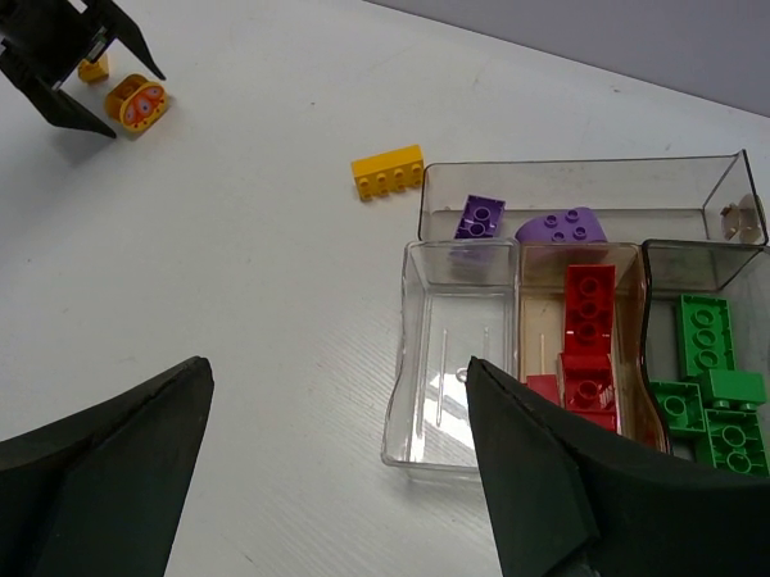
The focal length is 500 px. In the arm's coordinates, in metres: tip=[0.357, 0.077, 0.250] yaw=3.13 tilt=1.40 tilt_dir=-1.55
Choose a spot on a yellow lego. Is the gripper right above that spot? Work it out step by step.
Yellow lego: pixel (389, 172)
Going straight down, the gripper lands at: (408, 499)
Offset right in the image ≈ -0.002 m
Offset up in the image ≈ 0.271 m
Image right, in the arm's axes = (cos(yaw), sin(yaw)) = (cos(3.13), sin(3.13)) = (-1.000, 0.012)
Image up, in the arm's axes = (-sin(yaw), cos(yaw)) = (-0.012, -1.000)
Move = offset right * image right + offset up * image up = -0.002 * (-1.000, 0.012) + 0.271 * (-0.012, -1.000) = (-0.001, -0.271) m
Goal = tip + move = (0.357, 0.077) + (-0.001, -0.271) = (0.356, -0.194) m
Distance to move = sqrt((-0.001)^2 + (-0.271)^2) = 0.271 m
Lined up (within 0.02 m)? 0.271 >= 0.02, so no
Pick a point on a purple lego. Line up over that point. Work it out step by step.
Purple lego: pixel (578, 225)
Going straight down, the gripper lands at: (408, 499)
Offset right in the image ≈ 0.139 m
Offset up in the image ≈ 0.184 m
Image right, in the arm's axes = (cos(yaw), sin(yaw)) = (cos(3.13), sin(3.13)) = (-1.000, 0.012)
Image up, in the arm's axes = (-sin(yaw), cos(yaw)) = (-0.012, -1.000)
Move = offset right * image right + offset up * image up = 0.139 * (-1.000, 0.012) + 0.184 * (-0.012, -1.000) = (-0.141, -0.182) m
Goal = tip + move = (0.357, 0.077) + (-0.141, -0.182) = (0.216, -0.105) m
Distance to move = sqrt((-0.141)^2 + (-0.182)^2) = 0.230 m
Lined up already (within 0.02 m)? 0.230 >= 0.02, so no
